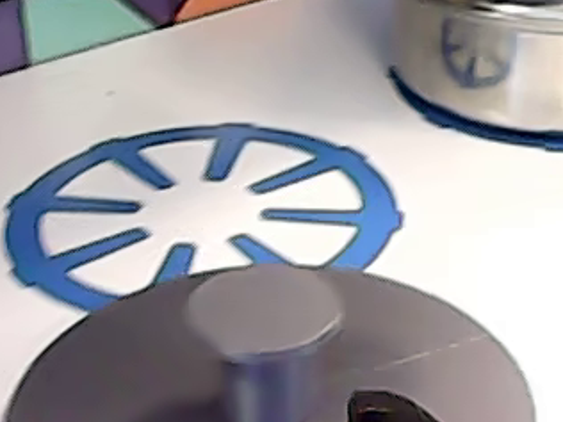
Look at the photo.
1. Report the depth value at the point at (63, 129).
34.2 cm
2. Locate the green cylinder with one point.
no green cylinder in this image
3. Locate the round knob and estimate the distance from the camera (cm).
(261, 337), 19.5 cm
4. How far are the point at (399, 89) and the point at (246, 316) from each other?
16.7 cm
